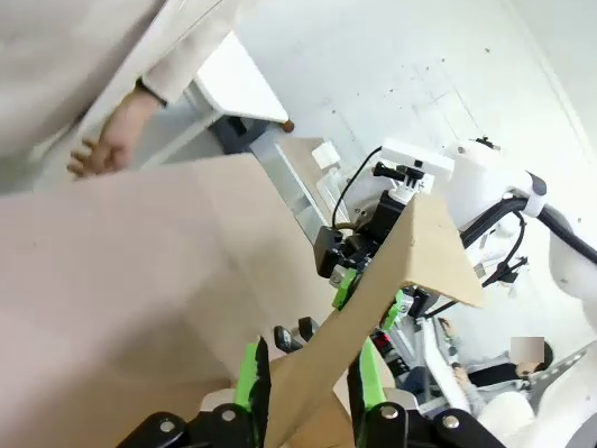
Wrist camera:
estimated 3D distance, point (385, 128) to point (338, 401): 2.8 metres.
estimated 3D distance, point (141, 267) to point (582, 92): 3.1 metres.
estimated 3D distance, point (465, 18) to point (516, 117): 0.8 metres.
